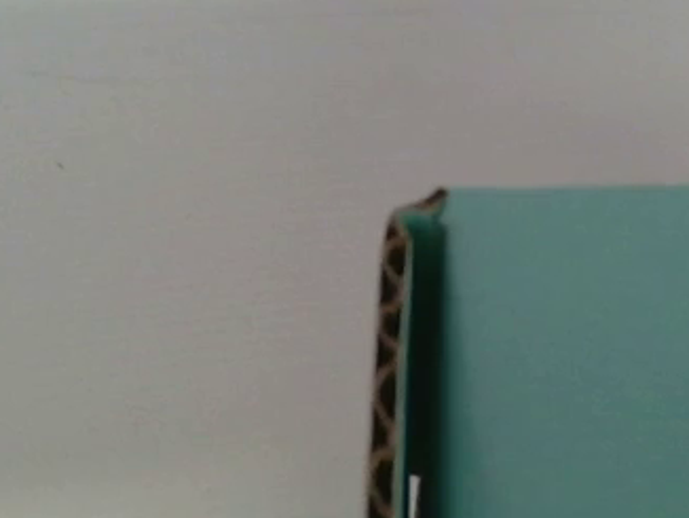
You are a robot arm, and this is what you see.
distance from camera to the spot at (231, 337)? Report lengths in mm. Roughly 235 mm from the viewpoint.
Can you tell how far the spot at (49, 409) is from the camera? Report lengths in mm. That's 222 mm.
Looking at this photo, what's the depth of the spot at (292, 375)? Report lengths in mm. 234 mm from the camera.
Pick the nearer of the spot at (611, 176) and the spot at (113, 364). Should be the spot at (113, 364).
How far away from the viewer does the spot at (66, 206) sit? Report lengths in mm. 242 mm from the camera.
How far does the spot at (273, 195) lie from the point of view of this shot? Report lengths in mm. Maybe 252 mm.
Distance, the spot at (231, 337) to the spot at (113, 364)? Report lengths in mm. My estimate is 32 mm.
